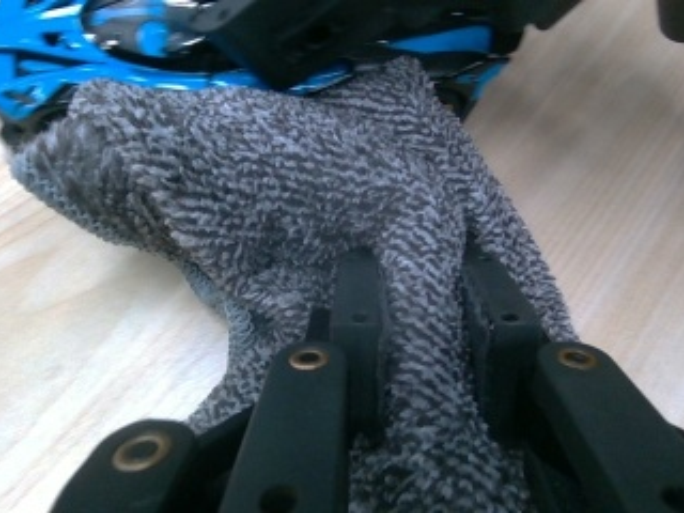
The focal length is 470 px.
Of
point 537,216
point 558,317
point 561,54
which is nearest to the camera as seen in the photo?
point 558,317

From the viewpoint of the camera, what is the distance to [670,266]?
135 millimetres

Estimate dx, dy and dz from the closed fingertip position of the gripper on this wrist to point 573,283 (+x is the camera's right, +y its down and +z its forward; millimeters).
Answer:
(50, 0, 18)

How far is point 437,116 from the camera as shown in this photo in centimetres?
9.8

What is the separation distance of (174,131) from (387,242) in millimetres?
40

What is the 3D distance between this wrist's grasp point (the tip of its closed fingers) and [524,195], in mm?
56

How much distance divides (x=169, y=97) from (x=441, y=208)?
52mm

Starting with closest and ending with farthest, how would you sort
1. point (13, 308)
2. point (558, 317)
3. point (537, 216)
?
point (558, 317) < point (13, 308) < point (537, 216)

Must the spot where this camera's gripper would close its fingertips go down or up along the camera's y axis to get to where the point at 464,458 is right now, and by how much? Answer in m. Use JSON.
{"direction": "down", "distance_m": 0.023}

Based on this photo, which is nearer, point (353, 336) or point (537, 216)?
point (353, 336)

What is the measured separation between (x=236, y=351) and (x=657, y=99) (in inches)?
6.78

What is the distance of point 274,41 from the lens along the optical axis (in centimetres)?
9.9

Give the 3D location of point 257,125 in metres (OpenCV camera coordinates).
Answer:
(-0.014, -0.023, 0.081)

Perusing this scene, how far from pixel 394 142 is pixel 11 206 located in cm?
10.6

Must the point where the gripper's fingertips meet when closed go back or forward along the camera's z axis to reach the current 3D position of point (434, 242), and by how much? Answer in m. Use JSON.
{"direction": "back", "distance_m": 0.029}

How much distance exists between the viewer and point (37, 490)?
0.103 metres

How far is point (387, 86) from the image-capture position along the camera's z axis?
96 millimetres

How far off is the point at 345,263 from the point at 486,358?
0.029m

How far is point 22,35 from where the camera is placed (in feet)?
0.415

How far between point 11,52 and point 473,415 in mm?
142

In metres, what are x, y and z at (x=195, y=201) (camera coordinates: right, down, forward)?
(-0.023, -0.009, 0.076)

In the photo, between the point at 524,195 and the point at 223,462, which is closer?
the point at 223,462

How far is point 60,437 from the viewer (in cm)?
10.7

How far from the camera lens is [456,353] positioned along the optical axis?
0.254 feet

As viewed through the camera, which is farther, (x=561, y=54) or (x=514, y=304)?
(x=561, y=54)

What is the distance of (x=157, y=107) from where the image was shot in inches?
3.09

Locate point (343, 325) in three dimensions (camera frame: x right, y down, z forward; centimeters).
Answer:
(0.0, 1.0, 6.9)
